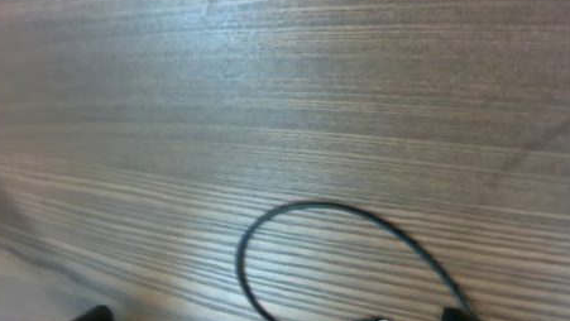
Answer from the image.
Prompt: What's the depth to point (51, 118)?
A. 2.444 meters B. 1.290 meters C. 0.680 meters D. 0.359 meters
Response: D.

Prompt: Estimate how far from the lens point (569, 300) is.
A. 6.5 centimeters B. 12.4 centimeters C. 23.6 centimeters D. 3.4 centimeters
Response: C.

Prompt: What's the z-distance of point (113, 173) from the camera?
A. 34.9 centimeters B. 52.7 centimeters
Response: A.

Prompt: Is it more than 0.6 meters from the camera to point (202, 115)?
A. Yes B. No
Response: B.

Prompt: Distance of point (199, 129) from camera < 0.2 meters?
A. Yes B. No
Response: B.

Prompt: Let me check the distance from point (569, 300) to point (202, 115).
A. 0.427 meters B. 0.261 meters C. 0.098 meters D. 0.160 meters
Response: B.

